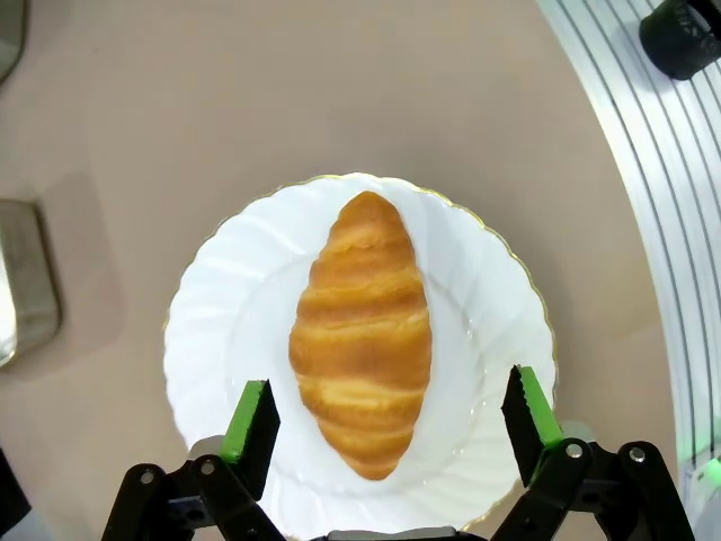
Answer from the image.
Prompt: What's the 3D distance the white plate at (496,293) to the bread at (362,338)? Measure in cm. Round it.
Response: Around 7 centimetres

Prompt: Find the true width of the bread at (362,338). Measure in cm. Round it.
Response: Around 6 centimetres

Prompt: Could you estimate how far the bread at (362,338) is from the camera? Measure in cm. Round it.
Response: Around 17 centimetres

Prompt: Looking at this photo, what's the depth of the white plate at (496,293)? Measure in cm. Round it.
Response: Around 20 centimetres

